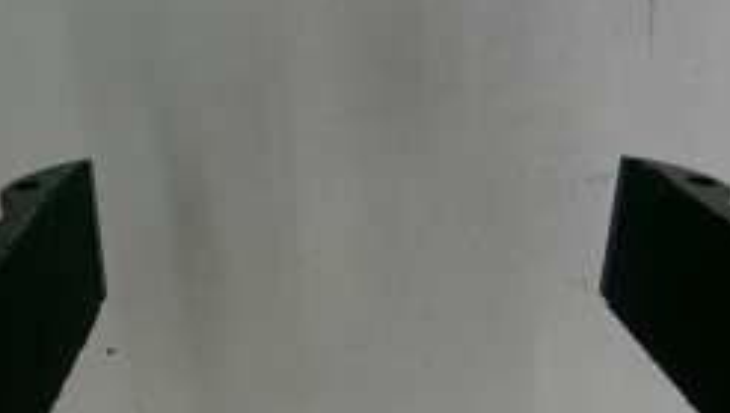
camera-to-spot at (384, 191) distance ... 15 centimeters
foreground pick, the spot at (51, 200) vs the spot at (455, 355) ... the spot at (51, 200)
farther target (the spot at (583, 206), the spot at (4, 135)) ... the spot at (583, 206)
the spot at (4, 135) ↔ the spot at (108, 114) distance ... 2 centimeters
